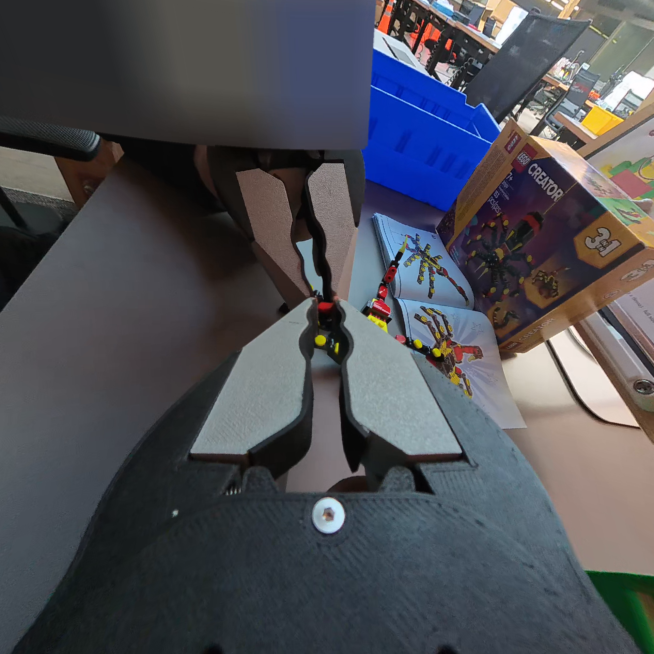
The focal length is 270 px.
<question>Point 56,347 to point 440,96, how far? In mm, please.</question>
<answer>~623mm</answer>
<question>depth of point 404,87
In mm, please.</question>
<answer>~465mm</answer>
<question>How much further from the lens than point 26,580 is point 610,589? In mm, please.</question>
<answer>~34mm</answer>
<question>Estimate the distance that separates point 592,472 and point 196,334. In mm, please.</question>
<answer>~352mm</answer>
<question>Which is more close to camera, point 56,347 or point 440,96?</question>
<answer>Point 56,347</answer>
